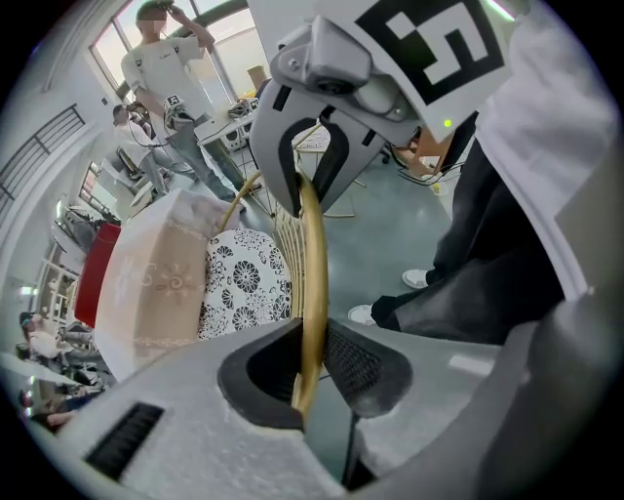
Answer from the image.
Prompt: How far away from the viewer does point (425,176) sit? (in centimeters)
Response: 103.6

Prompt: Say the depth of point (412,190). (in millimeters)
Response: 980

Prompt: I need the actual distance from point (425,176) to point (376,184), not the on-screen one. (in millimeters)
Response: 505

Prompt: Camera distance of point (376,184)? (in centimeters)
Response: 106.5

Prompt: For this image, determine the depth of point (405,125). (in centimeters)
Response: 7.6

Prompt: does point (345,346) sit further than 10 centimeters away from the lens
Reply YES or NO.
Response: NO.

